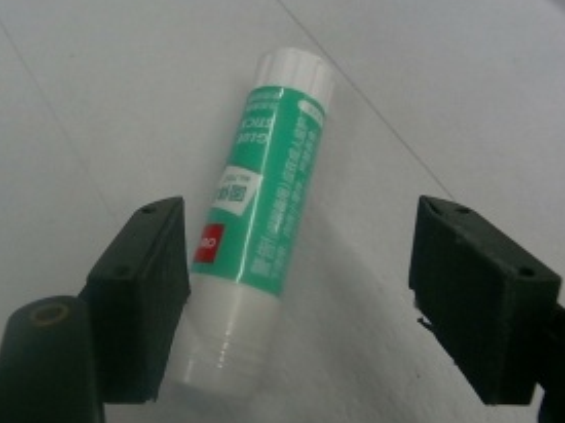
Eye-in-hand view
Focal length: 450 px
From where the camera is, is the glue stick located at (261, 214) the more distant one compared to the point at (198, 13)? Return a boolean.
false
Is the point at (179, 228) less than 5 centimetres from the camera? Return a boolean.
false
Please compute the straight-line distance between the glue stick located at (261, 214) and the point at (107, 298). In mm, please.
53
